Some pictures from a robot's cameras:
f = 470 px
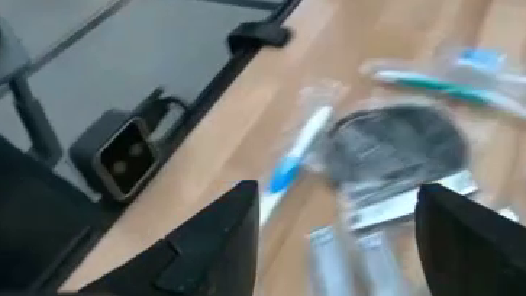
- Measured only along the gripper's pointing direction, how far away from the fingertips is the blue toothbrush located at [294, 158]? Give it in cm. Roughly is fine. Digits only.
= 19
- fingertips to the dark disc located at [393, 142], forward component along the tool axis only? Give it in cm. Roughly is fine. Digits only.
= 19
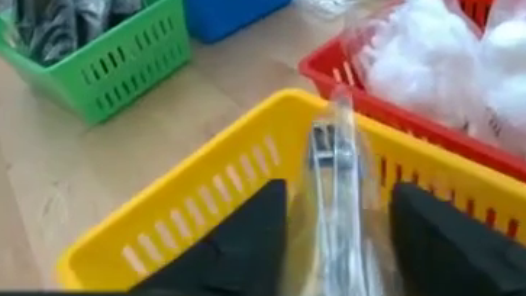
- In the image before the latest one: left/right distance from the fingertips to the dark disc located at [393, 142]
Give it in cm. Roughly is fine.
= right: 6
